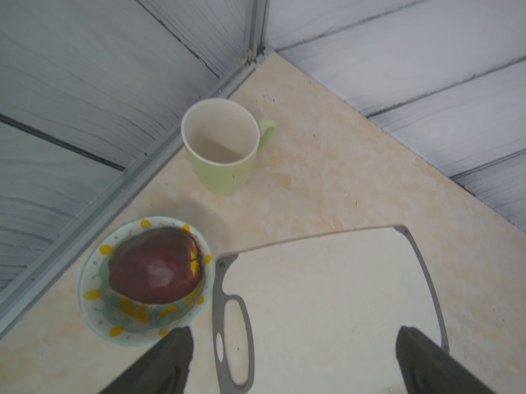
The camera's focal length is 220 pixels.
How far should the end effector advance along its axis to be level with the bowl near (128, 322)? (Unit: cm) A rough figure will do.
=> 8 cm
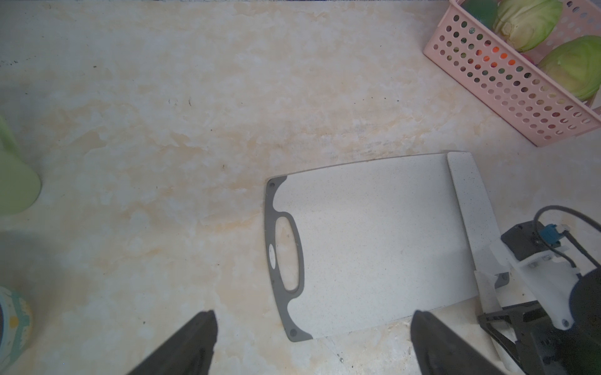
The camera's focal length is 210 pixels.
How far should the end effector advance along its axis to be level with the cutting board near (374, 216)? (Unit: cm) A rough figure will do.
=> 19 cm
